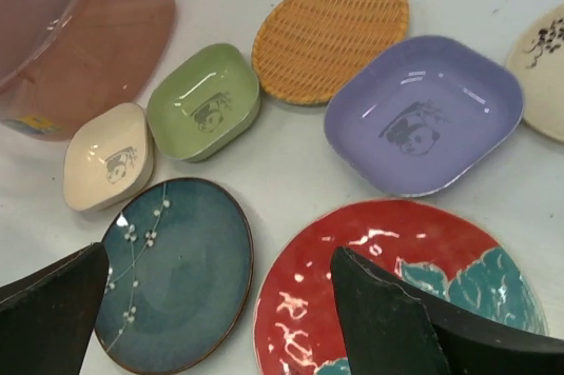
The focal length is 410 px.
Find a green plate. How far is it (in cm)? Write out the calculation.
Location: (207, 102)
Edge pixels: (155, 140), (251, 68)
Size in the image = √((251 − 155)² + (140 − 68)²) = 120 px
Real size ≈ 14.5 cm
Depth = focal length × real size / size in the image = 410 × 14.5 / 120 = 49.5 cm
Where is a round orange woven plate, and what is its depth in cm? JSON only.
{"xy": [343, 18], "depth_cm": 46.1}
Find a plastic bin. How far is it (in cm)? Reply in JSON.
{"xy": [99, 16], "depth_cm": 50.5}
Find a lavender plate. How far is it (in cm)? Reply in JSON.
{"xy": [431, 105], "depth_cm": 38.7}
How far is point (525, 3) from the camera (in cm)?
38.1
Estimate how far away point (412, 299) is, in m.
0.09
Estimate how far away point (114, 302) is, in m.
0.47
